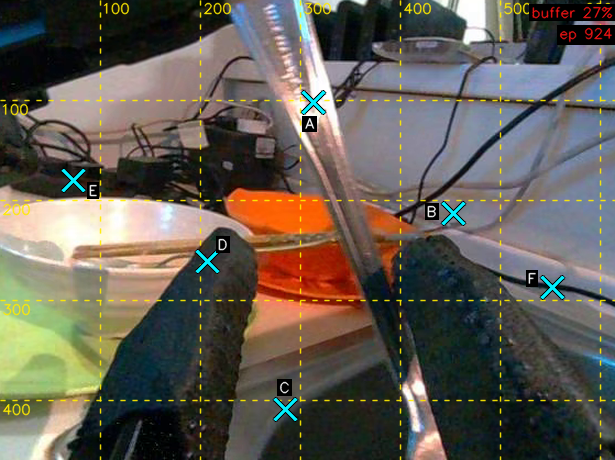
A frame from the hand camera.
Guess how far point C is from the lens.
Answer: approximately 0.248 metres
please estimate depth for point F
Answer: approximately 0.462 metres
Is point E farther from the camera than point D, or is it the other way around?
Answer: point E
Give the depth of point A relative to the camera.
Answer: approximately 0.099 metres
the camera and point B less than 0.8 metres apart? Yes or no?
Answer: yes
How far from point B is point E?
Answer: approximately 0.498 metres
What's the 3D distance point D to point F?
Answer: approximately 0.467 metres
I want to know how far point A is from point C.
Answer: approximately 0.198 metres
